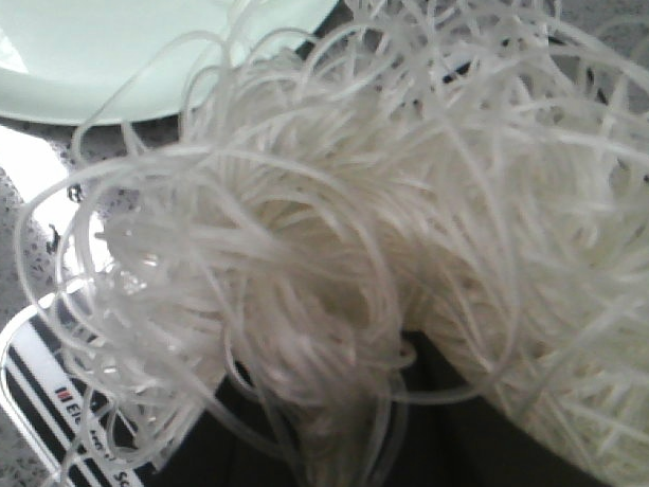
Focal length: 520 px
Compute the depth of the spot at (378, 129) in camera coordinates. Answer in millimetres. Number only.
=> 120
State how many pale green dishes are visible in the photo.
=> Just one.
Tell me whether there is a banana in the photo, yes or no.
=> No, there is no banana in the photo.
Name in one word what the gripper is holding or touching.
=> Noodles
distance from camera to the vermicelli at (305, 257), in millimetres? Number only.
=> 105
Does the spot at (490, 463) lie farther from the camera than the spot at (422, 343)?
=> nope
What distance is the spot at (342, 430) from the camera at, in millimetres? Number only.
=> 88
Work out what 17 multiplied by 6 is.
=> 17 multiplied by 6 is 102.
